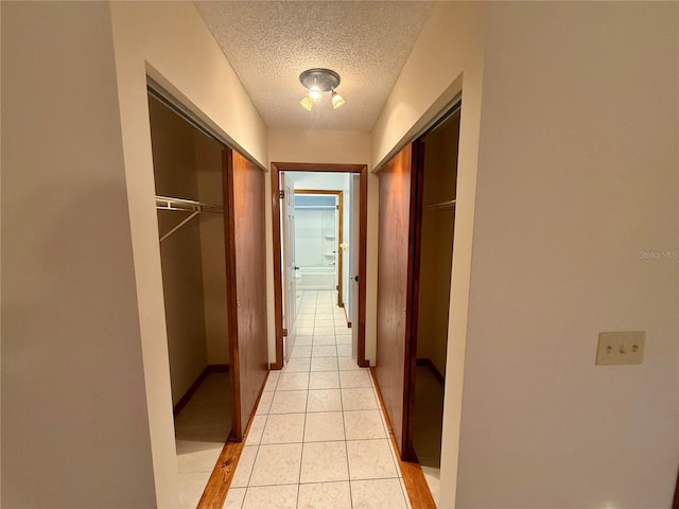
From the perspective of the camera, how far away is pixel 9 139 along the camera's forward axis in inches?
27.5

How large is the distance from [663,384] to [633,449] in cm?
27

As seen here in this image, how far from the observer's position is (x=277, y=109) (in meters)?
2.03

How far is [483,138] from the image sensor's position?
774 mm

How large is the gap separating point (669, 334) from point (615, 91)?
0.83m

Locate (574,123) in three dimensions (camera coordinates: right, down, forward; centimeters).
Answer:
(69, -39, 80)

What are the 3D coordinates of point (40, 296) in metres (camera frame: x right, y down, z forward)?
(-0.84, 0.12, 0.76)

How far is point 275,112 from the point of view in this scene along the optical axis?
2.09 meters

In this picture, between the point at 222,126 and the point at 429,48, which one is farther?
the point at 222,126

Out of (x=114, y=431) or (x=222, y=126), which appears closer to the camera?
(x=114, y=431)

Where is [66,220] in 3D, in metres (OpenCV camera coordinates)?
(-0.74, -0.09, 0.73)

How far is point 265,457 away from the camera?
1741 millimetres

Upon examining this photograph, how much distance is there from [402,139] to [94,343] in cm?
157

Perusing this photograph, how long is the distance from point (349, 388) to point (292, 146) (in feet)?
7.41

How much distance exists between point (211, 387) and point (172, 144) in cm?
213

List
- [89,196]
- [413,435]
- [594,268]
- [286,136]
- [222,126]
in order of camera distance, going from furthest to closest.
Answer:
1. [286,136]
2. [413,435]
3. [222,126]
4. [594,268]
5. [89,196]

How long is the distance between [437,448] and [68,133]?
8.03ft

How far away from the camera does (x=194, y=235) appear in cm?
246

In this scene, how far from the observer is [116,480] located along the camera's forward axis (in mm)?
856

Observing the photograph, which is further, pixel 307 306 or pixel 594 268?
pixel 307 306

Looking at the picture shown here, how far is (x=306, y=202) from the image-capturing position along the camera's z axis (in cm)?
674

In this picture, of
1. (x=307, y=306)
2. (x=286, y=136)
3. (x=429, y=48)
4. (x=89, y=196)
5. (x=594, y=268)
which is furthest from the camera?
(x=307, y=306)

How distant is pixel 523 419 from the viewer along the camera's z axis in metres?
0.96
